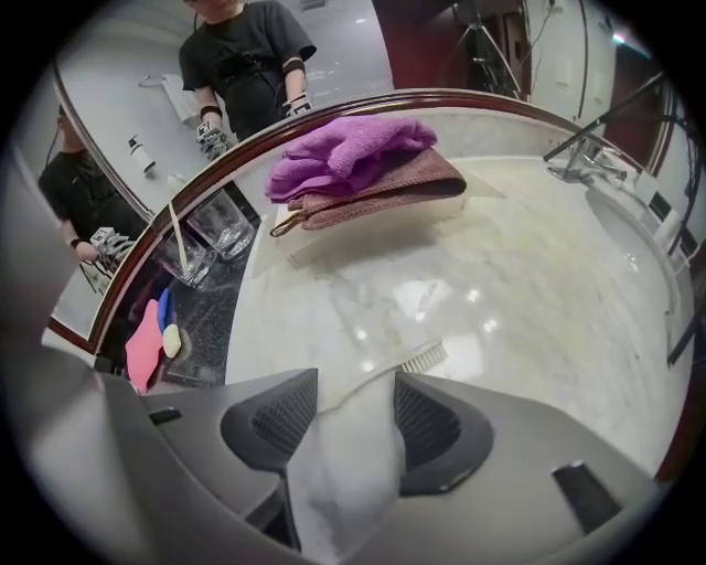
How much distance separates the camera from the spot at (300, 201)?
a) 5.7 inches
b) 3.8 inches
a) 5.7 inches
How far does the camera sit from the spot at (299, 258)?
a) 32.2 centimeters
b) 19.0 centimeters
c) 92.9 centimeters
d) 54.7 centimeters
b) 19.0 centimeters
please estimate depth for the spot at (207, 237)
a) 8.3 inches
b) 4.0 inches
a) 8.3 inches
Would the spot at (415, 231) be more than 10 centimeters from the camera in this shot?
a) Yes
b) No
a) Yes
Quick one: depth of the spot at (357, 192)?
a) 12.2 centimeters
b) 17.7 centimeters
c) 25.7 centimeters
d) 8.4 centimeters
a) 12.2 centimeters
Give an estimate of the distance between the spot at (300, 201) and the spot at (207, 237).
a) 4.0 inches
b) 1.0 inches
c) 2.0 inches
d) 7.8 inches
d) 7.8 inches
